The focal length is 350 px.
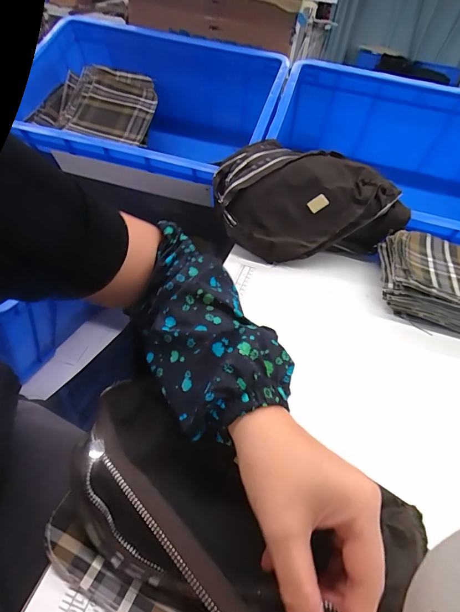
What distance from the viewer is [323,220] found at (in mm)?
530

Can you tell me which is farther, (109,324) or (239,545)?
(109,324)

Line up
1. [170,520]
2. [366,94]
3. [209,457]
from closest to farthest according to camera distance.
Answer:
[170,520] < [209,457] < [366,94]

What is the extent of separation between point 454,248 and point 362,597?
1.681ft

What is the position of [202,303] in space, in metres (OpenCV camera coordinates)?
(-0.025, -0.002, 0.313)

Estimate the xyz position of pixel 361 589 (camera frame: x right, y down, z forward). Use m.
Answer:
(0.072, 0.157, 0.193)

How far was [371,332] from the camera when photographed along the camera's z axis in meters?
0.473

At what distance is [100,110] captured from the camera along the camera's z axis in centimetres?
73.9

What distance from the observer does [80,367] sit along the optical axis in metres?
0.760

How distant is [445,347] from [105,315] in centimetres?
71.9

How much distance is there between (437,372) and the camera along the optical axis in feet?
1.444

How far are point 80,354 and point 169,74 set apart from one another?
675 mm

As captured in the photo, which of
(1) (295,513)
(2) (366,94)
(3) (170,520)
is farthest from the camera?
(2) (366,94)

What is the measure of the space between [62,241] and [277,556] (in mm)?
291

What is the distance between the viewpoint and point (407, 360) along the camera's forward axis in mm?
455

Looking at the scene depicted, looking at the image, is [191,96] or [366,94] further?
[191,96]

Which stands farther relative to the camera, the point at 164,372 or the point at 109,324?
the point at 109,324

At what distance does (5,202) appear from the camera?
29.5cm

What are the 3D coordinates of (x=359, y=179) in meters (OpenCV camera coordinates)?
(0.206, -0.202, 0.555)

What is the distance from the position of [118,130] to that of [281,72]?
1.135 ft

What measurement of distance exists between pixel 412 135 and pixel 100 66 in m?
0.706

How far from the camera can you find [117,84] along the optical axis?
2.527 feet

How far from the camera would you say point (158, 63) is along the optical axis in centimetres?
80.3
